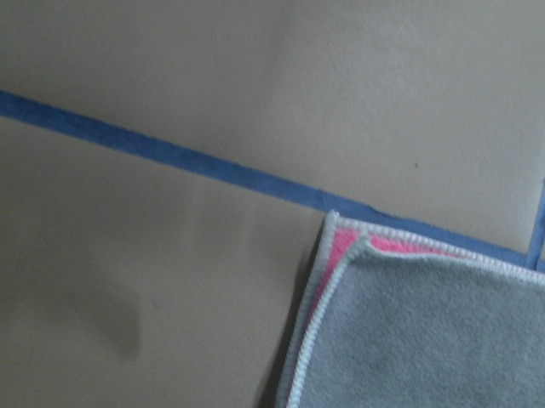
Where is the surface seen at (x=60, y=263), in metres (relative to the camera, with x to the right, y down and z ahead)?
(-0.090, 0.024, 0.168)

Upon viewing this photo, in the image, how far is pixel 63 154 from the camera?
0.167 metres

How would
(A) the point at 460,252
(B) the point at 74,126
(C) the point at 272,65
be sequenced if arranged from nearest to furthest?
(B) the point at 74,126 < (C) the point at 272,65 < (A) the point at 460,252

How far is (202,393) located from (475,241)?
165 mm

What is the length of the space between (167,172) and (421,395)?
0.574 feet

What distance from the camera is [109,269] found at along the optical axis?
0.566 feet

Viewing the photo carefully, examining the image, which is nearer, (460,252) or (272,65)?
(272,65)

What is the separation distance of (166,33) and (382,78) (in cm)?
10.8

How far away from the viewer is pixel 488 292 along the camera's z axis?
0.218 meters

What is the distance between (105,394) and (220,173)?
110 mm

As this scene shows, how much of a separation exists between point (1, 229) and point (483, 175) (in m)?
0.238

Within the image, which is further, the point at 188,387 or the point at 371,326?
the point at 371,326

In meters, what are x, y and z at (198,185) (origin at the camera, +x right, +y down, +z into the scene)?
(-0.034, -0.009, 0.182)

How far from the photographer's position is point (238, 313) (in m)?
0.188

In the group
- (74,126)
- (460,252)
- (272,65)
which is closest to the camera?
(74,126)

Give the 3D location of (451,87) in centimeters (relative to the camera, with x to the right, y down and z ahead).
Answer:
(9.7, -6.5, 21.5)

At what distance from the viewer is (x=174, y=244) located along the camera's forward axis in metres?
0.179

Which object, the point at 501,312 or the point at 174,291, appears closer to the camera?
the point at 174,291

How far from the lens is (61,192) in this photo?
0.548 ft

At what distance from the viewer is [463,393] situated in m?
0.217

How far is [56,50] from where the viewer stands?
165mm

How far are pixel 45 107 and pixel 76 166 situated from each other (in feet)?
0.088

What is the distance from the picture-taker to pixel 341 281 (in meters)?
0.191
